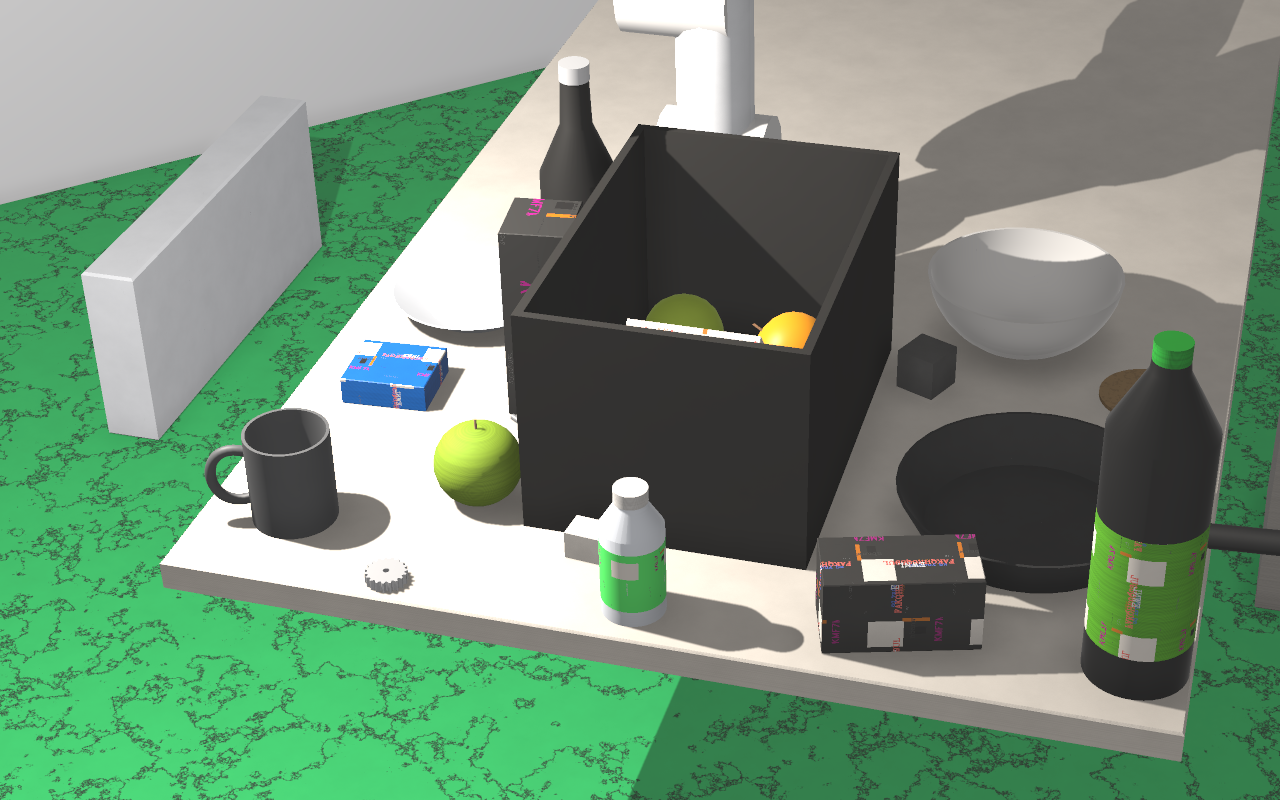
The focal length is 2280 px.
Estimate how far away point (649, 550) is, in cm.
188.3
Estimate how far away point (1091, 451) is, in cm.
208.1
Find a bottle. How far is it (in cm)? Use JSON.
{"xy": [632, 556], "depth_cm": 188.1}
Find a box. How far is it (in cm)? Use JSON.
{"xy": [900, 593], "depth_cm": 185.2}
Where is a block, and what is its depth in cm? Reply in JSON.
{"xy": [582, 540], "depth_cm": 198.7}
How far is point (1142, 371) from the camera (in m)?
2.234
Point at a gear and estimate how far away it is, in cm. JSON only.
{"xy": [386, 575], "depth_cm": 197.3}
